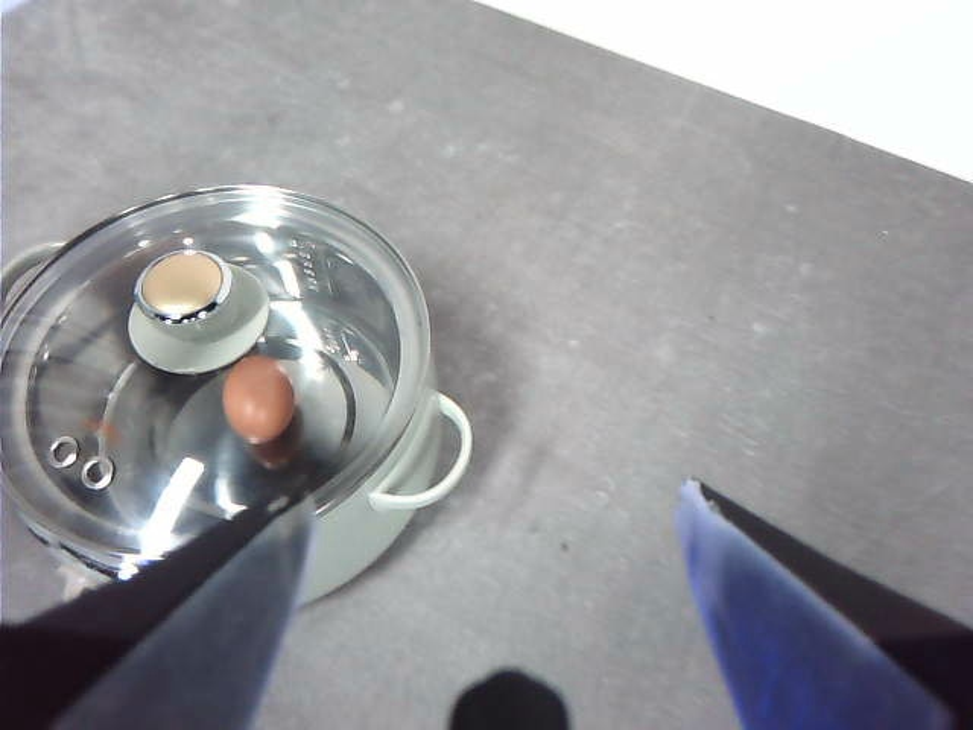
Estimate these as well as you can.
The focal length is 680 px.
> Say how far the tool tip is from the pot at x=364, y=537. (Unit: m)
0.280
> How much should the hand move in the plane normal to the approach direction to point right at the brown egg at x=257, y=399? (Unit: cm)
14.8 left, 10.2 down
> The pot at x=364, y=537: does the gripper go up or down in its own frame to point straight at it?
down
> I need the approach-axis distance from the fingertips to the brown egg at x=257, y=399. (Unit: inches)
10.7
